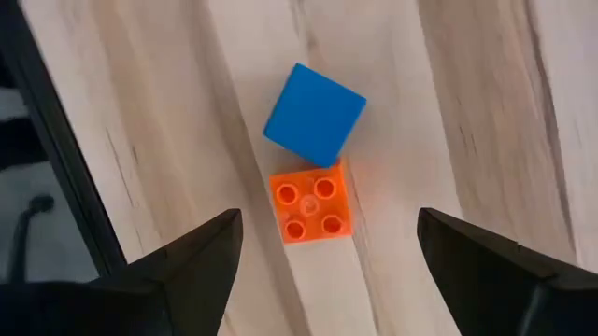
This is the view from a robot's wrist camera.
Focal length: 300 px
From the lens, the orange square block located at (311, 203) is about 129 millimeters away.
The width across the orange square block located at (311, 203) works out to 32 millimeters.
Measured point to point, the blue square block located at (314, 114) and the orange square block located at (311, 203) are 37 millimeters apart.
